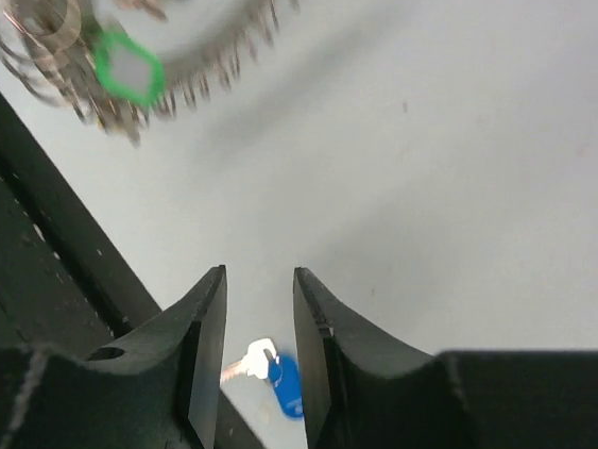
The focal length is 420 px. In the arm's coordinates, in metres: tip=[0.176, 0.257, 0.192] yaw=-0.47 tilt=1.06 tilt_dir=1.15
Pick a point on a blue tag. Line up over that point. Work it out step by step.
Blue tag: at (283, 375)
Where the gripper would land: (281, 289)
Gap right in the image ≈ 0.000 m
Gap up in the image ≈ -0.063 m
Image right, in the arm's axes = (cos(yaw), sin(yaw)) = (cos(-0.47), sin(-0.47)) = (0.892, -0.453)
Image up, in the arm's axes = (-sin(yaw), cos(yaw)) = (0.453, 0.892)
Move = gap right × image right + gap up × image up = 0.000 × (0.892, -0.453) + (-0.063) × (0.453, 0.892) = (-0.029, -0.056) m
Target = tip + move = (0.176, 0.257) + (-0.029, -0.056) = (0.147, 0.201) m
Length of the move = √((-0.029)² + (-0.056)²) = 0.063 m
Lined up before moving (within 0.02 m)? 0.063 ≥ 0.02, so no
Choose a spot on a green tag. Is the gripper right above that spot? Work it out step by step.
Green tag: at (129, 71)
Where the gripper would land: (281, 289)
Gap right in the image ≈ -0.054 m
Gap up in the image ≈ 0.084 m
Image right, in the arm's axes = (cos(yaw), sin(yaw)) = (cos(-0.47), sin(-0.47)) = (0.892, -0.453)
Image up, in the arm's axes = (-sin(yaw), cos(yaw)) = (0.453, 0.892)
Move = gap right × image right + gap up × image up = -0.054 × (0.892, -0.453) + 0.084 × (0.453, 0.892) = (-0.010, 0.099) m
Target = tip + move = (0.176, 0.257) + (-0.010, 0.099) = (0.166, 0.356) m
Length of the move = √((-0.010)² + 0.099²) = 0.100 m
Lined up (within 0.02 m)? 0.100 ≥ 0.02, so no
